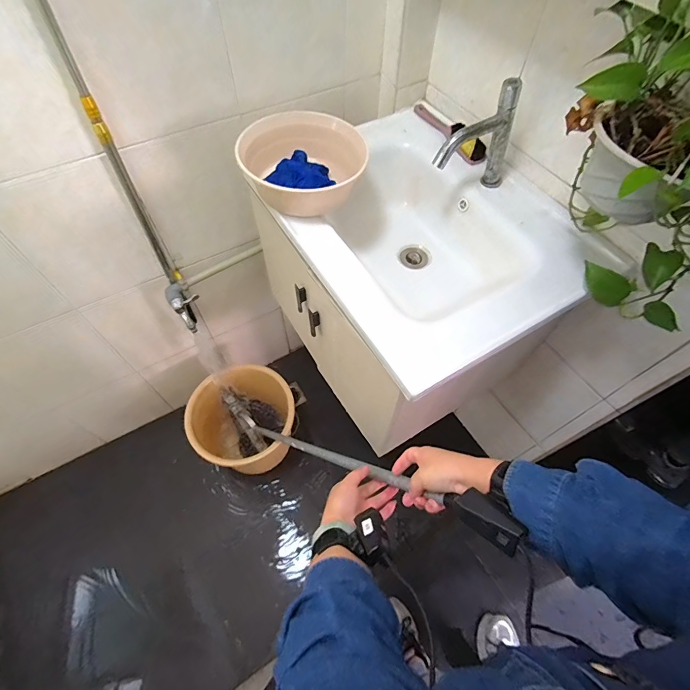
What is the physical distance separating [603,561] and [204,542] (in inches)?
48.03

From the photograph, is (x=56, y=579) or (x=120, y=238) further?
(x=56, y=579)

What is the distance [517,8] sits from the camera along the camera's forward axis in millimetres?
623

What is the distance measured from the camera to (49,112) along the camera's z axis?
610 millimetres

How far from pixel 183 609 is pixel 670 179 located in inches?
58.16

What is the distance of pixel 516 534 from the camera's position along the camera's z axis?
37.4 cm

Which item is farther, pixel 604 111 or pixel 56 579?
pixel 56 579

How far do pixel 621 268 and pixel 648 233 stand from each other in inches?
2.55

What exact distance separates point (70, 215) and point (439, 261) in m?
0.762

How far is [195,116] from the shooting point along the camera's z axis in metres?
0.735

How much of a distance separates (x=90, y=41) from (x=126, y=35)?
0.180 ft

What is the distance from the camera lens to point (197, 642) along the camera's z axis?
1.109 metres

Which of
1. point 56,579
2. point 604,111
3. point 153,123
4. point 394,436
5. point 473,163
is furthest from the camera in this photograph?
point 56,579

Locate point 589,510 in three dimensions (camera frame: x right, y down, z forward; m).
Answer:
(0.220, 0.149, 0.348)

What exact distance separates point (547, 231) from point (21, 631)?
5.239ft

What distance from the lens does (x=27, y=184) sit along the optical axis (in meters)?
0.671

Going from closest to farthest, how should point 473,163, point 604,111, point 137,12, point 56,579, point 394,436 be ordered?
point 604,111 → point 137,12 → point 473,163 → point 394,436 → point 56,579

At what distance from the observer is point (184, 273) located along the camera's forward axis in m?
1.002

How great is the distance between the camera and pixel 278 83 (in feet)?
2.590

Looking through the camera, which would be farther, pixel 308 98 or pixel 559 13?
pixel 308 98

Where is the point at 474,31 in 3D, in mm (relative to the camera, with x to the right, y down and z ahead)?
(241, -580, 716)

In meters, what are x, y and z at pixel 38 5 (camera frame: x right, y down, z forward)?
(-0.403, -0.446, 0.508)

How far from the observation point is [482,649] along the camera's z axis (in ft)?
3.446
